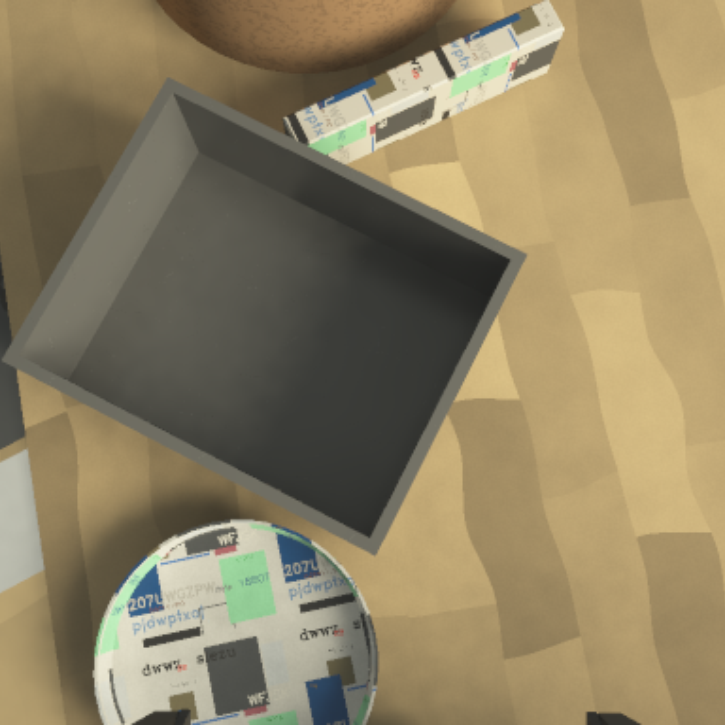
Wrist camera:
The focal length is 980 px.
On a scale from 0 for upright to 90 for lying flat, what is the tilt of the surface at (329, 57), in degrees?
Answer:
1 deg.
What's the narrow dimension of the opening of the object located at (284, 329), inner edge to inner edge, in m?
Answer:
0.097 meters.
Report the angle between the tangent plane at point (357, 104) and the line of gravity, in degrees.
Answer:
90 deg.
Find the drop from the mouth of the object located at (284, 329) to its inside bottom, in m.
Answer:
0.051 meters.
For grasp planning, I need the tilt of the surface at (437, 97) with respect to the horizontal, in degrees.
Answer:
89 deg.
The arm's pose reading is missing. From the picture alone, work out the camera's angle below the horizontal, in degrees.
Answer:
80 deg.
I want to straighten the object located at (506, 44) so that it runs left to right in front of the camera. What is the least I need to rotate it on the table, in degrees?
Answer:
26 deg.
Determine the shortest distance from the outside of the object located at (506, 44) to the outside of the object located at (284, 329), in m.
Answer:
0.004 meters.
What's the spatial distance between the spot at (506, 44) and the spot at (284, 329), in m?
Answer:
0.127 meters.
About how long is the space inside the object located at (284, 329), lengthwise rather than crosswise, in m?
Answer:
0.121 meters.
